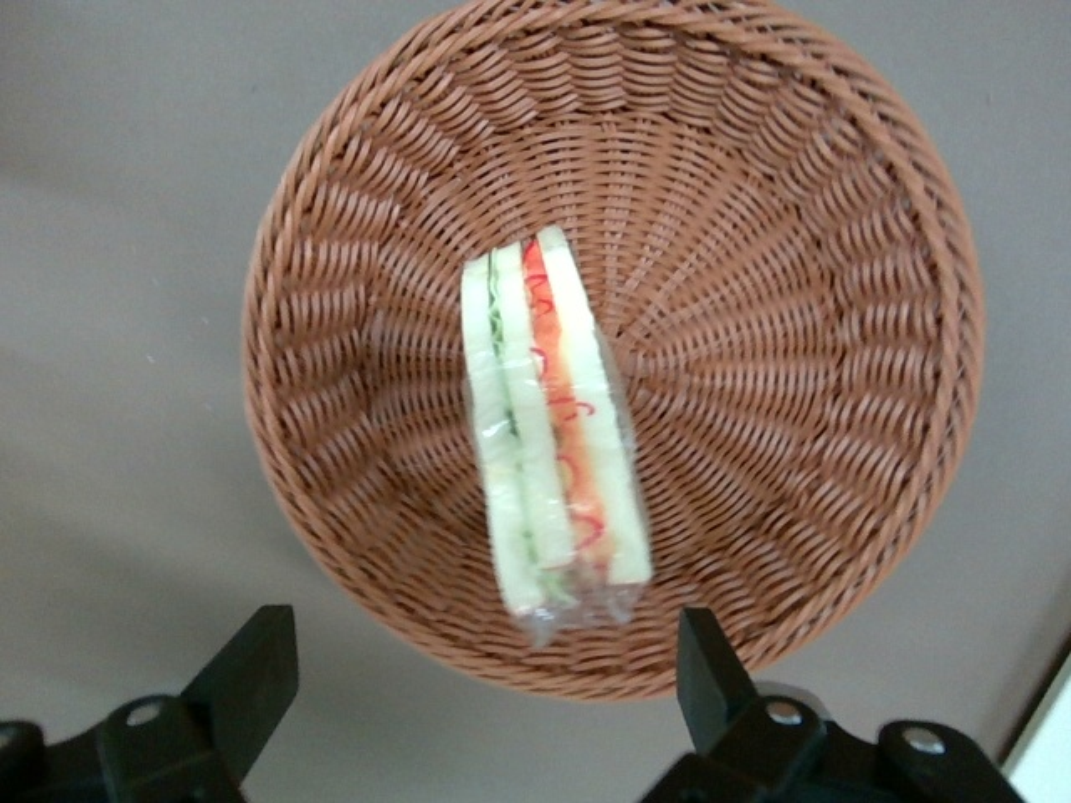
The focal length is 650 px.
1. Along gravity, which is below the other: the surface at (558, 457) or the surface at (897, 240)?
surface at (897, 240)
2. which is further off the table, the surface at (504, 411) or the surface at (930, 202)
surface at (504, 411)
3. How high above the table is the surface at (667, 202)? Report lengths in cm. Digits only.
1.5
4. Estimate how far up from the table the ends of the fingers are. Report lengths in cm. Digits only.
16.3
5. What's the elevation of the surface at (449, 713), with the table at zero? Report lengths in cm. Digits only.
0.0
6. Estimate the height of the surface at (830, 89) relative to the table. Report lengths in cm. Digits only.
5.8
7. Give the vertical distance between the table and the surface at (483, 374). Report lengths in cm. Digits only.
7.2
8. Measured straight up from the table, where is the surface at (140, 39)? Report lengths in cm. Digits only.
0.0
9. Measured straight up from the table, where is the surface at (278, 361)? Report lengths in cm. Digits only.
5.0
